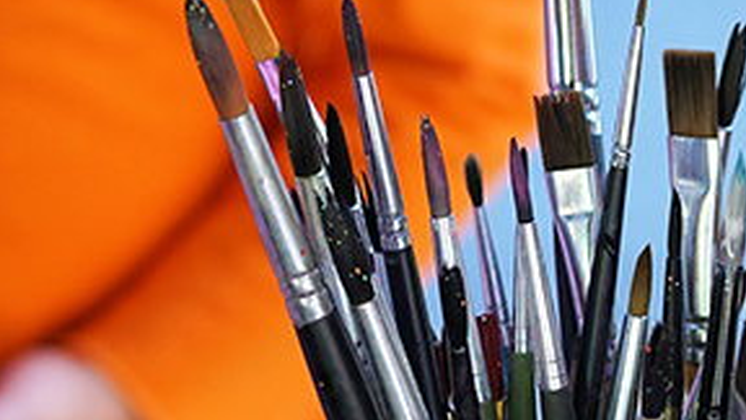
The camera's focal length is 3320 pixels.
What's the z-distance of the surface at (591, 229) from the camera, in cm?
~61.8 cm
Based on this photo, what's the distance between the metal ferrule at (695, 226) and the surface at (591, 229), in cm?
~3.1 cm
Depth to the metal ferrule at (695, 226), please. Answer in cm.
~59.2 cm
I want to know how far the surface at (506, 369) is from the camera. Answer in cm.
~60.6 cm
